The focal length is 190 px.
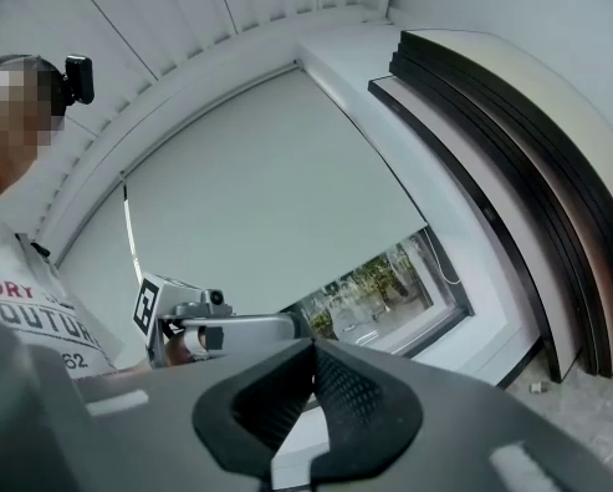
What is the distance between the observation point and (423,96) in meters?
0.663

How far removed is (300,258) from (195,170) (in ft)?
3.206

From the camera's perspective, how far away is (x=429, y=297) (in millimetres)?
1122

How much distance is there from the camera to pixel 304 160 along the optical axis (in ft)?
3.604

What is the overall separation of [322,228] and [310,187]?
0.846ft

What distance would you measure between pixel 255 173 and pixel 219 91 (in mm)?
881

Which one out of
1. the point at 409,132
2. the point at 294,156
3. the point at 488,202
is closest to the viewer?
the point at 488,202

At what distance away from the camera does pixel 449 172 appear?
71.7 centimetres

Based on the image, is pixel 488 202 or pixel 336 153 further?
pixel 336 153

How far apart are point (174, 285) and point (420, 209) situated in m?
1.161

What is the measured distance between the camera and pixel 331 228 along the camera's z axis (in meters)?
1.020

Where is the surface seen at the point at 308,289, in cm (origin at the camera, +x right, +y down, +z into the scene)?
(1.3, 23.2, 98.6)

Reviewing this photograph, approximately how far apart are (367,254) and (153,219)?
1476mm

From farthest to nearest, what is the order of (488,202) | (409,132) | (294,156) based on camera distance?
(294,156)
(409,132)
(488,202)

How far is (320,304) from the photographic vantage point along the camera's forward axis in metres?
1.099

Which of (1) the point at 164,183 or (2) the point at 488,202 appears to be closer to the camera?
(2) the point at 488,202

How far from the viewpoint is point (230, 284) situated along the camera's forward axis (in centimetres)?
103.1

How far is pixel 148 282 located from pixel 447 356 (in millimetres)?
1242

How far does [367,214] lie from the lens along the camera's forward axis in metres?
1.013

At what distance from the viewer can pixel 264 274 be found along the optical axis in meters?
1.021

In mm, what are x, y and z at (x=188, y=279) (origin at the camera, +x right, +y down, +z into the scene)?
(-738, 207, 1064)

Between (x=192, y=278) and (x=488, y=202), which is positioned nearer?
(x=488, y=202)

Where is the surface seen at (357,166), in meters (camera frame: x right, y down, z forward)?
(0.304, -0.483, 1.060)
